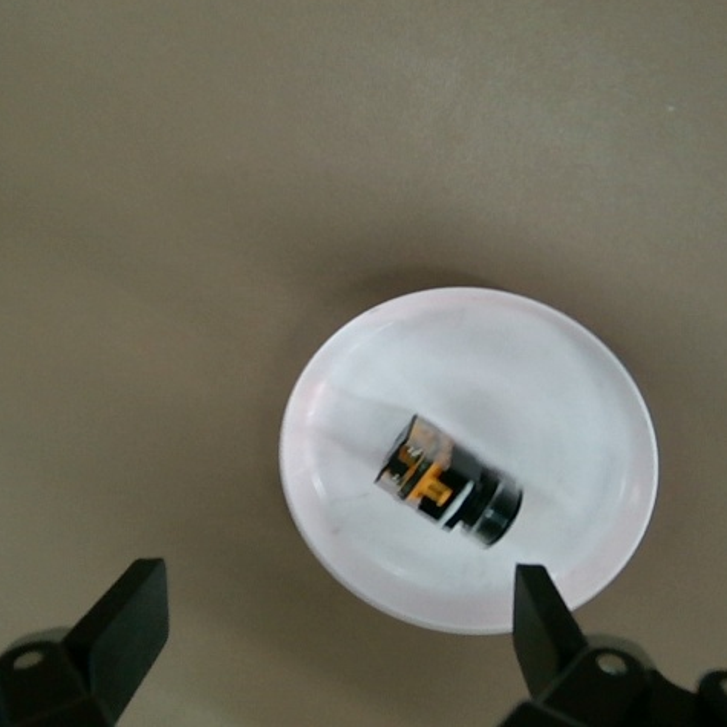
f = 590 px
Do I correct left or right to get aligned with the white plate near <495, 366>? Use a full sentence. In the photo, the white plate near <495, 366> is found to the right of the gripper.
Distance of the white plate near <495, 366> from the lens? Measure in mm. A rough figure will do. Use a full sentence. Measured from the camera, the white plate near <495, 366> is 287 mm away.
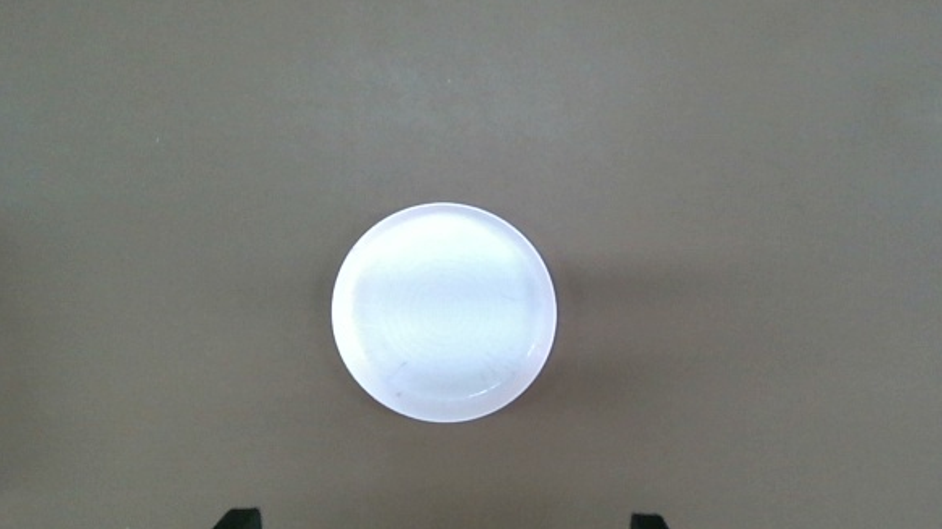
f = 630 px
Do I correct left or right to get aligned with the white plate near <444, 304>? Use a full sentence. In the photo, the white plate near <444, 304> is found to the left of the gripper.
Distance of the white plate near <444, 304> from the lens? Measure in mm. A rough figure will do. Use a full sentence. Measured from the camera, the white plate near <444, 304> is 526 mm away.
